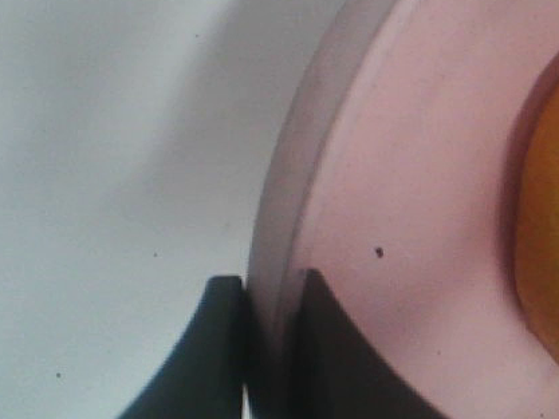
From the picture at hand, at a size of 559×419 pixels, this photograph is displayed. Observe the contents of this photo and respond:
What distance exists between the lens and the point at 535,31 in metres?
0.13

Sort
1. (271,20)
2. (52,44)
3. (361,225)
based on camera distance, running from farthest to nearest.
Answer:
1. (271,20)
2. (52,44)
3. (361,225)

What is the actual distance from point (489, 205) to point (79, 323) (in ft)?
0.37

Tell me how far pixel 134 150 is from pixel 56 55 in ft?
0.11

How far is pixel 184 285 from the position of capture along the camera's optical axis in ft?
0.66

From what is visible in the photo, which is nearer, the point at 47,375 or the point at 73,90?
the point at 73,90

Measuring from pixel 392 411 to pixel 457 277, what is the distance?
2.70 inches

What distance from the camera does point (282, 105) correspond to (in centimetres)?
19.5

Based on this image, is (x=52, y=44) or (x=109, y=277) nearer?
(x=52, y=44)

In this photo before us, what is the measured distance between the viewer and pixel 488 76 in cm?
13.1

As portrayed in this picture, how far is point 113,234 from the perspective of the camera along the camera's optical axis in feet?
0.59

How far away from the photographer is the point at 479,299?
0.15m

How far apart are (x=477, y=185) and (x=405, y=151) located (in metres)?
0.02

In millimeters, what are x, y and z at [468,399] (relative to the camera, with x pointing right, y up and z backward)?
(40, -41, -152)

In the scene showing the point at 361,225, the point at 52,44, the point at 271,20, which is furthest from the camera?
the point at 271,20

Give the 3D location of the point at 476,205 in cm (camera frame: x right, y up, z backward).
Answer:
(4.1, 0.1, -14.2)

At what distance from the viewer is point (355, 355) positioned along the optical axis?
9.2cm

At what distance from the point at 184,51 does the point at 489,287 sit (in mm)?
94

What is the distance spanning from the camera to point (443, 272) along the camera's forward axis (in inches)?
5.58

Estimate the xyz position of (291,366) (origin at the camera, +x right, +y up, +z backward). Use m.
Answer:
(0.001, -0.020, -0.090)

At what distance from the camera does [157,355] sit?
0.672 feet
